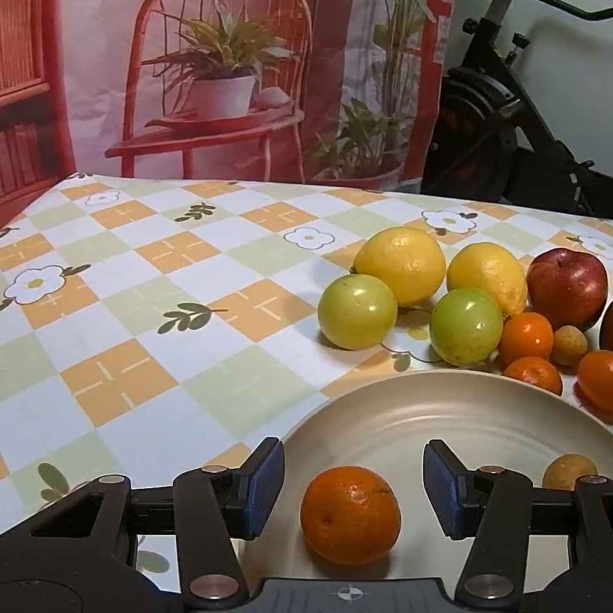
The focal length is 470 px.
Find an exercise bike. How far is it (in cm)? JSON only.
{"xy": [524, 115], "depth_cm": 118.2}
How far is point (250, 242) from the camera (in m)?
0.384
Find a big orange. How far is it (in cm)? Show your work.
Location: (349, 515)
Opposite edges: (299, 516), (401, 516)
Span in the image = 401 - 299 = 102 px
Real span: about 3.7 cm
Depth = focal length * real span / span in the image = 470 * 3.7 / 102 = 17.0 cm
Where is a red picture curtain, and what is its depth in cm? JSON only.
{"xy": [210, 42], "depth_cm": 70.3}
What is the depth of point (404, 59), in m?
1.069
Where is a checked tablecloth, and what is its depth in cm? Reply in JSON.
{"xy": [110, 322], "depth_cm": 28.5}
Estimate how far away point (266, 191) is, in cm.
48.2
